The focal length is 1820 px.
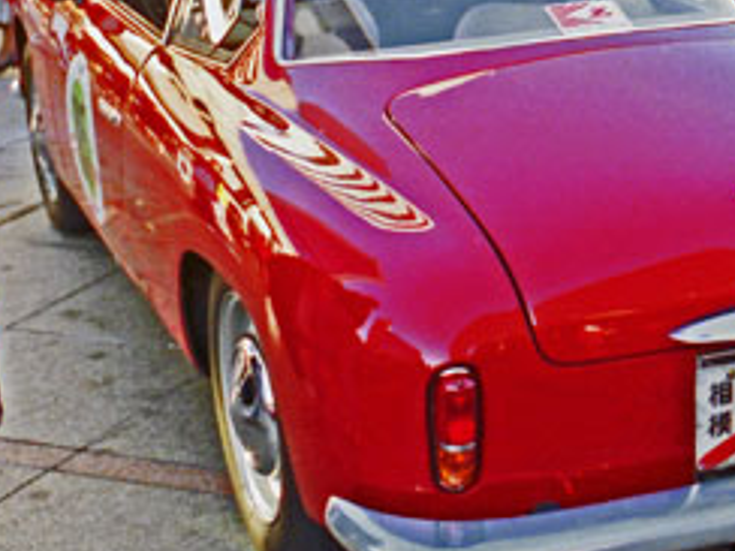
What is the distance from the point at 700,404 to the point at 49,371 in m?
2.65

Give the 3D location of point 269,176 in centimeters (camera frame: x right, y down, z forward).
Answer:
(-20, -21, 380)

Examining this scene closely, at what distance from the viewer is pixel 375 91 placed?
4.08 meters

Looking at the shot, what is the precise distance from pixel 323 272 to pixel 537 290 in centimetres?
41

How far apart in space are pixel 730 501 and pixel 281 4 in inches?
66.6

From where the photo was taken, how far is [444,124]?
153 inches

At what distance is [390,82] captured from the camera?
4.11 meters

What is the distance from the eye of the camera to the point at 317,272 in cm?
349

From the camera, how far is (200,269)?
14.1 feet

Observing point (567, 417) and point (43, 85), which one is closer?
point (567, 417)

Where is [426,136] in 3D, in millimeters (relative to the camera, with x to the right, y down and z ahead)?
(124, -293, 3845)

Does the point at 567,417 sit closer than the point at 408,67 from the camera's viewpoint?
Yes

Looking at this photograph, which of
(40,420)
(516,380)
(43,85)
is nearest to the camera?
(516,380)

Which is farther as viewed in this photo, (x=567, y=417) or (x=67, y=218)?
(x=67, y=218)

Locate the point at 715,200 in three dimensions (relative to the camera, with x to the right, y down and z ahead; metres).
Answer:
(0.69, -0.15, 3.55)

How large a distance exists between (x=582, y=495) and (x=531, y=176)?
0.67m

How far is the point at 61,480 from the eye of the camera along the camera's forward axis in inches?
187

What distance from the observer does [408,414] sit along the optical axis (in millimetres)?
3331

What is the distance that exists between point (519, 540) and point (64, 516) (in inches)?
62.8

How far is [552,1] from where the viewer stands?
4440mm

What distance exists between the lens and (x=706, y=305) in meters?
3.37

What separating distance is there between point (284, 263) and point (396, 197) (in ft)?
0.85

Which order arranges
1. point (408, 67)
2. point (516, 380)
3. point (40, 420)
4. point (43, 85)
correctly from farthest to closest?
point (43, 85)
point (40, 420)
point (408, 67)
point (516, 380)
